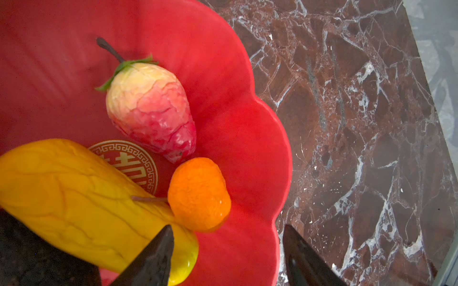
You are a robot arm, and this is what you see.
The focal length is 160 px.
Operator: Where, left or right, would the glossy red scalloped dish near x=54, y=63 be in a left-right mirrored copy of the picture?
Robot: right
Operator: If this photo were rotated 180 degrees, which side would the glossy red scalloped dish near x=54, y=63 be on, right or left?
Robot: right
